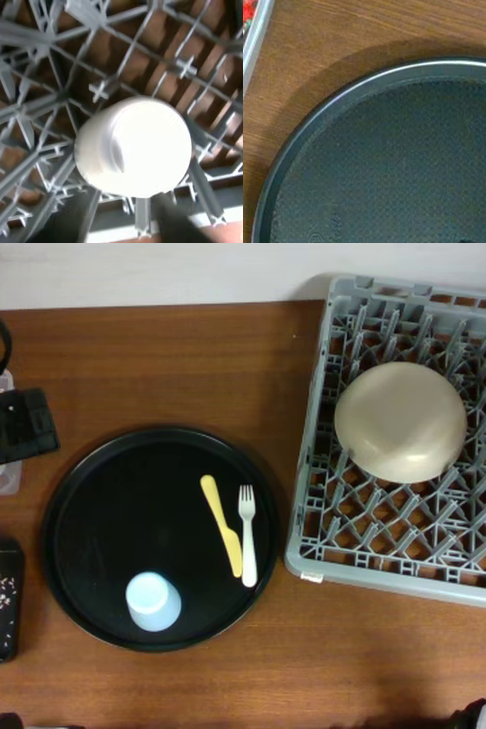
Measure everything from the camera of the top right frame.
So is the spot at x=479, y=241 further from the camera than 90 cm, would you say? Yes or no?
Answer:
No
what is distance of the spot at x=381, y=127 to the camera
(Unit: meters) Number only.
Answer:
0.393
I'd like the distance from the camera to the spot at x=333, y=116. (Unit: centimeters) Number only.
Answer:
38.3
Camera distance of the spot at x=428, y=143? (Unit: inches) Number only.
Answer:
15.7
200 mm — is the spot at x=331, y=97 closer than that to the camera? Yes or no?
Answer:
No
